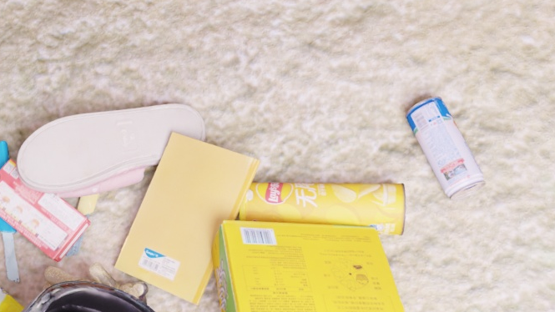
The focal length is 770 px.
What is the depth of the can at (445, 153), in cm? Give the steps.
Opposite edges: (421, 101), (467, 189)
True size across the view ≈ 13.3 cm
Apparent size = sqrt((467 - 421)^2 + (189 - 101)^2) = 99 px
Distance from the camera = focal length * true size / apparent size = 770 * 13.3 / 99 = 103.4 cm
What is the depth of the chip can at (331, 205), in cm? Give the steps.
Opposite edges: (239, 208), (405, 210)
True size across the view ≈ 22.0 cm
Apparent size = sqrt((405 - 239)^2 + (210 - 208)^2) = 166 px
Distance from the camera = focal length * true size / apparent size = 770 * 22.0 / 166 = 102.0 cm
